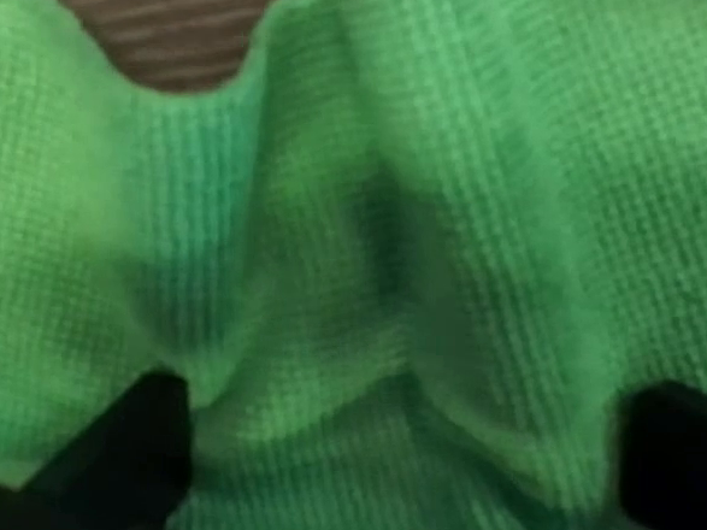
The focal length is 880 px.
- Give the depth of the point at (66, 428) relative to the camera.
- The image puts the point at (66, 428) at a depth of 0.147 meters.
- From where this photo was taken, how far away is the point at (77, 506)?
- From the viewpoint of this photo, the point at (77, 506) is 0.102 meters away.
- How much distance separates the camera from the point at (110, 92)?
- The z-distance from the camera to the point at (110, 92) is 0.137 meters.
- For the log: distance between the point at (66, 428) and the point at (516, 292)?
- The point at (66, 428) and the point at (516, 292) sit about 0.078 meters from each other.
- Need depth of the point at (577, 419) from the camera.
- Judging by eye, the point at (577, 419) is 0.137 meters from the camera.
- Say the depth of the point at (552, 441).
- Judging by eye, the point at (552, 441) is 0.137 meters from the camera.
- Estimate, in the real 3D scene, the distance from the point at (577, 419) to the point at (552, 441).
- The vector from the point at (577, 419) to the point at (552, 441) has a length of 0.005 meters.
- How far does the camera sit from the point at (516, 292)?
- The distance between the lens and the point at (516, 292) is 0.131 meters.
